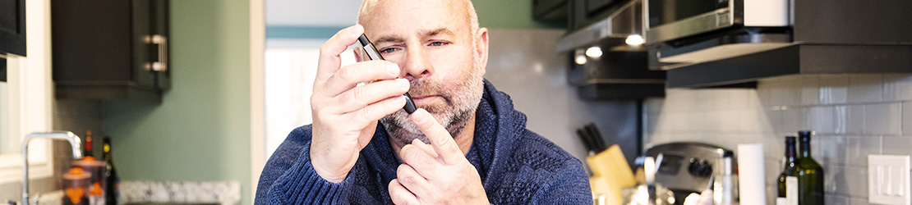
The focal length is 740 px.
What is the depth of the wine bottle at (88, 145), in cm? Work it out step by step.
Edge pixels: (87, 129), (89, 156)
True span ≈ 9.2 cm
Span in the image = √((89 - 87)² + (156 - 129)²) = 27 px
Distance = focal length · true span / span in the image = 740 · 9.2 / 27 = 252.1 cm
